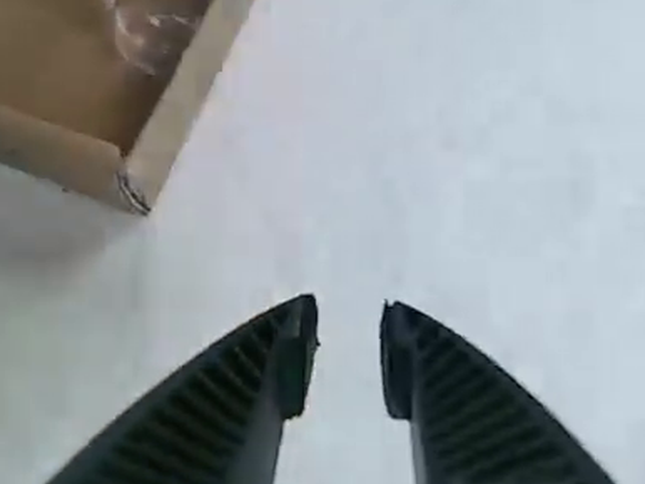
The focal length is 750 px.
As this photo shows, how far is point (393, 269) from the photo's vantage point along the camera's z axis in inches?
10.38

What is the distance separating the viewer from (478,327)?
10.24 inches

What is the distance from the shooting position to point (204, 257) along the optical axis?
0.260 metres

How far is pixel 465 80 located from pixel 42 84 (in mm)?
157

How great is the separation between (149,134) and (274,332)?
0.416ft

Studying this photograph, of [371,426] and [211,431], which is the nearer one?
[211,431]

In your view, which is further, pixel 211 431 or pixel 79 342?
pixel 79 342

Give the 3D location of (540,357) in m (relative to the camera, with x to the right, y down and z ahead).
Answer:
(0.076, 0.040, 0.259)

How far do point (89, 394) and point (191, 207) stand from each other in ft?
0.225

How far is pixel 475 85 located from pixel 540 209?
0.054 m

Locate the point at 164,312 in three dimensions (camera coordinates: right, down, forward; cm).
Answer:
(-5.2, 2.3, 25.4)

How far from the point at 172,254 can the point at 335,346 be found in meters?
0.063

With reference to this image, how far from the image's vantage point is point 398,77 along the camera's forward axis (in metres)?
0.284

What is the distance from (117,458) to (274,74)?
0.205 metres

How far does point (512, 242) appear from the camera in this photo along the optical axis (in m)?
0.271

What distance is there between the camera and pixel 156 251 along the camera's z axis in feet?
0.851

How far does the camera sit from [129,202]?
0.255 m

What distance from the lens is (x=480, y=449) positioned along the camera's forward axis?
9.6 cm

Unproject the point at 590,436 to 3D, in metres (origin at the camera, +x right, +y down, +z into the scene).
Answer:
(0.090, 0.066, 0.253)

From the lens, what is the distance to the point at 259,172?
0.269 meters

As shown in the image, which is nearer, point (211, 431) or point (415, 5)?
point (211, 431)
